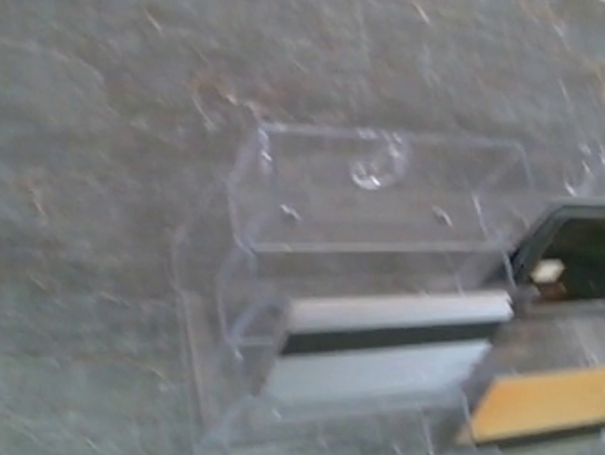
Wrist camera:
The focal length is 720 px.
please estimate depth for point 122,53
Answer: 31.4 cm
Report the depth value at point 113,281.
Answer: 27.3 cm
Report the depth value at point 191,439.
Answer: 26.3 cm
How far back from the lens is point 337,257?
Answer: 25.0 cm
